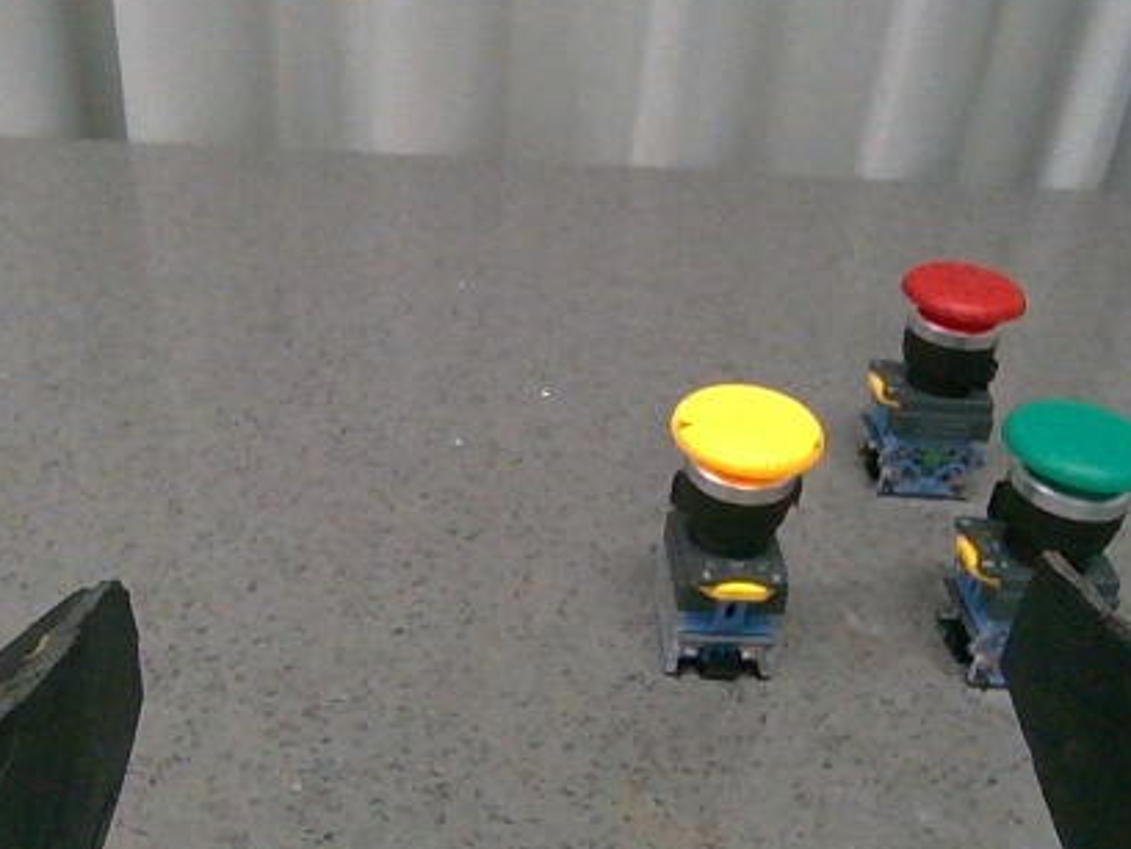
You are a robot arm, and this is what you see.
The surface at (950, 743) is 0.000 metres above the table.
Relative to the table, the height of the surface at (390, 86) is 0.045 metres.
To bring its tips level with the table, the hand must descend 0.153 metres.
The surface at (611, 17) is 0.089 metres above the table.
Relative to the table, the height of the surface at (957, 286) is 0.075 metres.
